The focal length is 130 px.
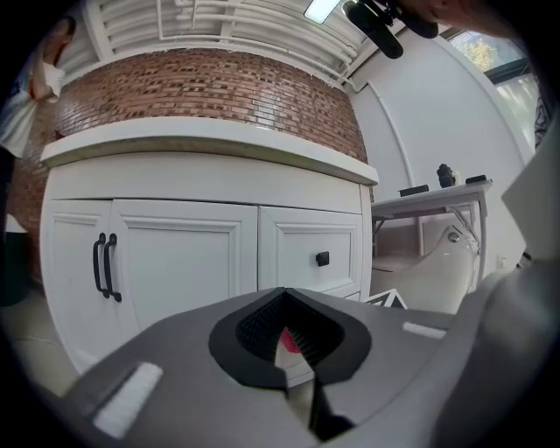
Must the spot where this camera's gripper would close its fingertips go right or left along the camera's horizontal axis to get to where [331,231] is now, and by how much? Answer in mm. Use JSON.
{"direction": "right", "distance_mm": 111}

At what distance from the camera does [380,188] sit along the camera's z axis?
1.023 meters

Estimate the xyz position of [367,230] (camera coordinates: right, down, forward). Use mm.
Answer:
(254, 21, 350)

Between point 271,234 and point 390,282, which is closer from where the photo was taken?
point 271,234

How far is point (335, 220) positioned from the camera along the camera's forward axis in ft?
1.005

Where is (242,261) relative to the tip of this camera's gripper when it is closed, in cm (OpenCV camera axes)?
(-7.5, 1.3, 11.2)

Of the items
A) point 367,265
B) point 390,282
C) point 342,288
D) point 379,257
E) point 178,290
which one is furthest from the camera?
point 379,257

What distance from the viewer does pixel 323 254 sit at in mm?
274

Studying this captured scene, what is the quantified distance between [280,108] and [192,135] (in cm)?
93.7

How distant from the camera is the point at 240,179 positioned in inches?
9.16

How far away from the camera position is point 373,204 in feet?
1.820

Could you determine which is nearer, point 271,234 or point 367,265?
point 271,234

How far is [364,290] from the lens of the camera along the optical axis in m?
0.342

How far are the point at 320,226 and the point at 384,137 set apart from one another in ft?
4.502

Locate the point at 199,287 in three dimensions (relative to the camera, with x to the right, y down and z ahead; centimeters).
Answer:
(-13.9, 11.1, 19.4)

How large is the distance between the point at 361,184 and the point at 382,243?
90.6cm

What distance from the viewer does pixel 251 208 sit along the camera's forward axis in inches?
9.26

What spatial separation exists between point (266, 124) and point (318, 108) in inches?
22.72

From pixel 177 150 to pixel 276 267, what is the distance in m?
0.292

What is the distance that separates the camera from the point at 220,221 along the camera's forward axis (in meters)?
0.214

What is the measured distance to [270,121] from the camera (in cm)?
74.6

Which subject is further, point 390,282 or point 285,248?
point 390,282

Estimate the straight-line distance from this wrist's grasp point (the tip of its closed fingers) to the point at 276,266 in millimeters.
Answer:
138

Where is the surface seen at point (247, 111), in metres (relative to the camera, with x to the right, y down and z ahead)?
(-0.218, -0.725, 0.691)

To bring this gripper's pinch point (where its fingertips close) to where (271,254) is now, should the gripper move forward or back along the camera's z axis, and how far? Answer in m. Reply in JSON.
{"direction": "forward", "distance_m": 0.132}

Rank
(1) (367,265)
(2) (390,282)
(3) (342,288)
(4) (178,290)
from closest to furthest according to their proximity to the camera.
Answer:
(4) (178,290) < (3) (342,288) < (1) (367,265) < (2) (390,282)

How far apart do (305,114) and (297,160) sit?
0.962 m
